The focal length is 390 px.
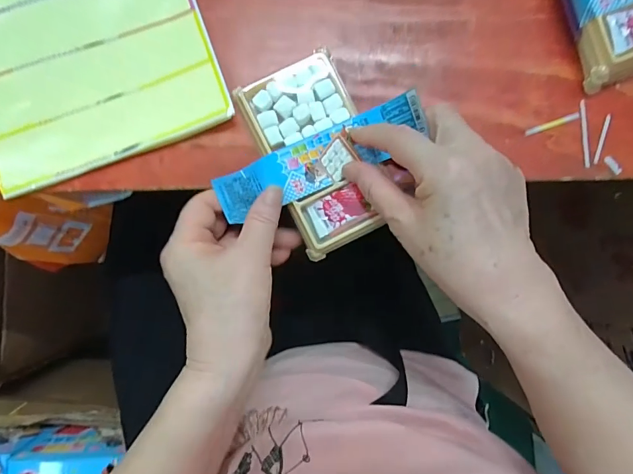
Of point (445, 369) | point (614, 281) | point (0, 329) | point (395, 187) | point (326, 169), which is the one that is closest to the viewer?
point (395, 187)

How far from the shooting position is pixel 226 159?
29.6cm

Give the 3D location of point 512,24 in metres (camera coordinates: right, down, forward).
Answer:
(0.148, -0.161, 0.298)

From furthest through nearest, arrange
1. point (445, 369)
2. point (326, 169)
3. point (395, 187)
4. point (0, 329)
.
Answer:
point (0, 329) > point (445, 369) > point (326, 169) > point (395, 187)

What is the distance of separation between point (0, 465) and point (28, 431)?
2.83 inches

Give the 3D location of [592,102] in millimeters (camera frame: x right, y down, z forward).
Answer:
(213, -103, 303)

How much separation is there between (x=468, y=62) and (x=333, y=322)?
268mm

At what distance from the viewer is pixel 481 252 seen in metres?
0.22

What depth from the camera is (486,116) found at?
0.972 ft

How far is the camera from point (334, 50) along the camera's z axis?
0.969ft

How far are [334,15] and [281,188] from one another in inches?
5.46

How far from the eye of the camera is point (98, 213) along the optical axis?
572 millimetres

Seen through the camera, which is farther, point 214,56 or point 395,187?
point 214,56

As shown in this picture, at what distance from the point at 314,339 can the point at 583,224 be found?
390 millimetres

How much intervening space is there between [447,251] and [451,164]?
49 mm

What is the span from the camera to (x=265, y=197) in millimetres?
275

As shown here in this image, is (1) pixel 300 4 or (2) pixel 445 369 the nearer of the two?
(1) pixel 300 4

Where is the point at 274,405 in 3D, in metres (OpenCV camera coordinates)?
(-0.032, 0.129, 0.301)

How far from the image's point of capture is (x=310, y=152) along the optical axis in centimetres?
28.2

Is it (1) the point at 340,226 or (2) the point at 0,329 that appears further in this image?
(2) the point at 0,329

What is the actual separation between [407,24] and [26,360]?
738 millimetres

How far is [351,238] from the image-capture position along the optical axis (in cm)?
29.2

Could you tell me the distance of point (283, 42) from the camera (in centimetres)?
29.5
